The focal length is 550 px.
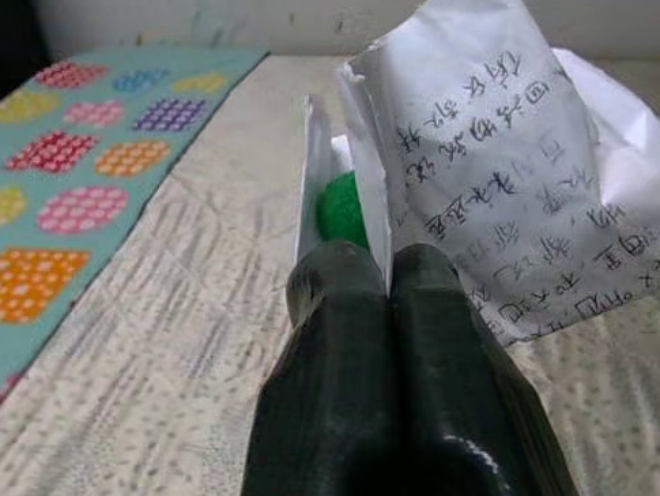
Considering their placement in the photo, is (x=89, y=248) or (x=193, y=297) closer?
(x=193, y=297)

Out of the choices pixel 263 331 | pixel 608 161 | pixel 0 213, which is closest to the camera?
pixel 608 161

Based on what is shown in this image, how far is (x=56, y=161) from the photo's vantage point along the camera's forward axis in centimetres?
93.8

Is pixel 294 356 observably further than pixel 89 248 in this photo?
No

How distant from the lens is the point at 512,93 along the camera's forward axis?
113 mm

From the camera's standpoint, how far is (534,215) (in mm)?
118

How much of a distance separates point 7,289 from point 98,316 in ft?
0.462

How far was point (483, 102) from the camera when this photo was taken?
0.115m

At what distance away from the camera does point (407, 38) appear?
117 mm

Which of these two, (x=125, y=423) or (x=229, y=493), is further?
(x=125, y=423)

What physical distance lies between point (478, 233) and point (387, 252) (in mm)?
36

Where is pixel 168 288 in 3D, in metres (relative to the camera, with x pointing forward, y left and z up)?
(0.670, 0.195, -0.049)

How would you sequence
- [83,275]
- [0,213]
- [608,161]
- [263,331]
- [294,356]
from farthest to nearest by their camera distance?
[0,213]
[83,275]
[263,331]
[608,161]
[294,356]

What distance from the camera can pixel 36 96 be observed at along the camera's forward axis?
1.150 metres

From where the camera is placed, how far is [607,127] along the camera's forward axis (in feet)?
0.384

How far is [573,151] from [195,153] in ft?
2.936

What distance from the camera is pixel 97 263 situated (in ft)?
2.352

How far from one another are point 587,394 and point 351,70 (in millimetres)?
502

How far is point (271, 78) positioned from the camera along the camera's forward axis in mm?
1209

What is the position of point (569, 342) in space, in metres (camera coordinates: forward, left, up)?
(0.572, -0.247, -0.098)

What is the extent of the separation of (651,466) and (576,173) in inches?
17.84

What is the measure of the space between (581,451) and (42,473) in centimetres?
46.2

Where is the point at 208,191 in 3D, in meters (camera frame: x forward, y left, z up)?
(0.846, 0.184, 0.085)
